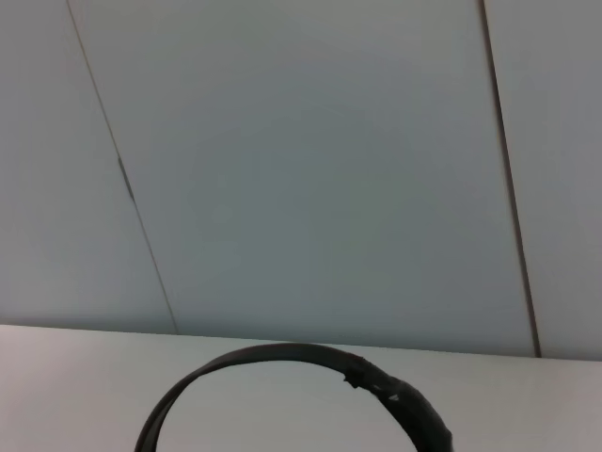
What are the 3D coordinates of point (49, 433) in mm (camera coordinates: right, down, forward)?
(-219, 176, 490)

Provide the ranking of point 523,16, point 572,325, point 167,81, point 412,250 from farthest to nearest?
1. point 167,81
2. point 412,250
3. point 572,325
4. point 523,16

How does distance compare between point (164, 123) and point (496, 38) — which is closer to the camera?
point (496, 38)

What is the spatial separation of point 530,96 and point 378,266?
0.186 metres

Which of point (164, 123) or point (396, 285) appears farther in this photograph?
point (164, 123)

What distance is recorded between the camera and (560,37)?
36.1 cm

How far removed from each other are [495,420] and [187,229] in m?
0.357

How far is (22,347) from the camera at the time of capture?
2.383ft

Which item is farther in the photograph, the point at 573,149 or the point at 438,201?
the point at 438,201

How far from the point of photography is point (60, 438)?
0.478 meters

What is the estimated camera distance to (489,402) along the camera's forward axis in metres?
0.394

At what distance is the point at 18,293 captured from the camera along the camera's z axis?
81.0cm

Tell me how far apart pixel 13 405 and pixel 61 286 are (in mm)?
215

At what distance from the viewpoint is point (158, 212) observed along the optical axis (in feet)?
2.009

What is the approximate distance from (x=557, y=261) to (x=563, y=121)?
0.102m

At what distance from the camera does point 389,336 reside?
517mm

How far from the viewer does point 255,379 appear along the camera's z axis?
501 millimetres

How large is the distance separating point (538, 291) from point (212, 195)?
310 mm

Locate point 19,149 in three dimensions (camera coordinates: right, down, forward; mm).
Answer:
(-345, -94, 690)

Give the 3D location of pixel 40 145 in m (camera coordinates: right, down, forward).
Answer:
(-0.309, -0.095, 0.667)

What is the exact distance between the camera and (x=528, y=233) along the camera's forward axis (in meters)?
0.418

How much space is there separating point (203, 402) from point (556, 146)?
0.340 metres

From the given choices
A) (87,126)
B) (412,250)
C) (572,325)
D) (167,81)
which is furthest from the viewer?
(87,126)
